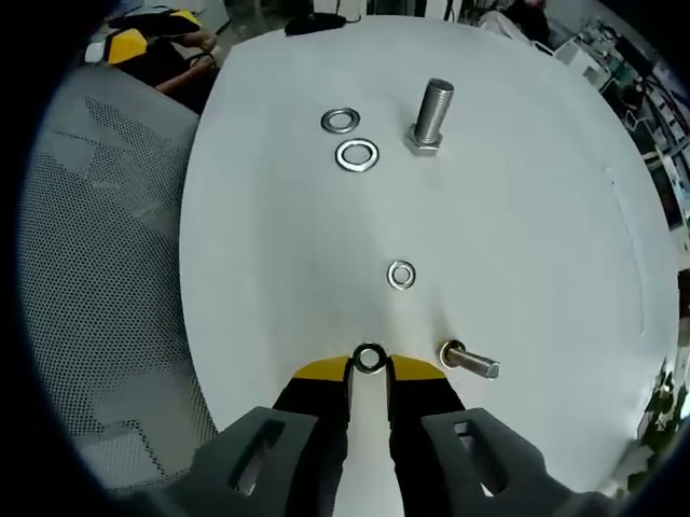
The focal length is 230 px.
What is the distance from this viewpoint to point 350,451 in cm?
12.4

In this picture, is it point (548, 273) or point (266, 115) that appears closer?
point (548, 273)

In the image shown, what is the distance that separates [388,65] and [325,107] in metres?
0.121

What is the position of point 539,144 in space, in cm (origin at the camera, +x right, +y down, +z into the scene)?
(21.7, -13.6, 18.8)

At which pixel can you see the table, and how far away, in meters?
[518, 237], 0.160 meters

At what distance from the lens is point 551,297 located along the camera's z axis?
0.147 meters

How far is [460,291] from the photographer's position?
0.151 m

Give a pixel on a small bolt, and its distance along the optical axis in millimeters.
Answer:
(468, 362), 103 millimeters

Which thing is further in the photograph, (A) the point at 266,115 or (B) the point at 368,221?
(A) the point at 266,115

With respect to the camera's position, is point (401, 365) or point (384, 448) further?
point (384, 448)

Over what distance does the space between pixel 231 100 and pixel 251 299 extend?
10.02 inches

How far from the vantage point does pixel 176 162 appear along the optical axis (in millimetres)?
187

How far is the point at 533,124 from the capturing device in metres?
0.197

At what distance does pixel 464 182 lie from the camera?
0.171m

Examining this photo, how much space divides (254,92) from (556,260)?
38.3 cm

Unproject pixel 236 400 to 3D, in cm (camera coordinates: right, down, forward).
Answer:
(-9.7, 11.3, 13.3)

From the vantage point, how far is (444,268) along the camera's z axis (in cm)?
15.4

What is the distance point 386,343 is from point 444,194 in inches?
4.73

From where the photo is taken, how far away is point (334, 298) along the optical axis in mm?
151

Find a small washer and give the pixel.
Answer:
[369,358]
